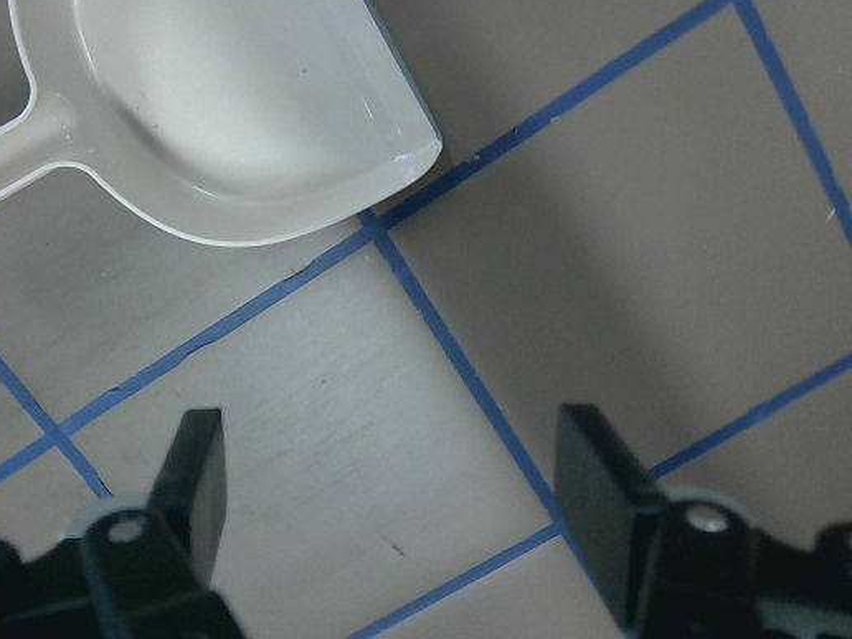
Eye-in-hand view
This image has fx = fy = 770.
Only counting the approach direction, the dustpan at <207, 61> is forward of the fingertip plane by 28.4cm.
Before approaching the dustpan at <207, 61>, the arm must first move 8.9cm to the left and 8.0cm up.
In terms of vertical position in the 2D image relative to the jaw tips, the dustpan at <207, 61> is further up.
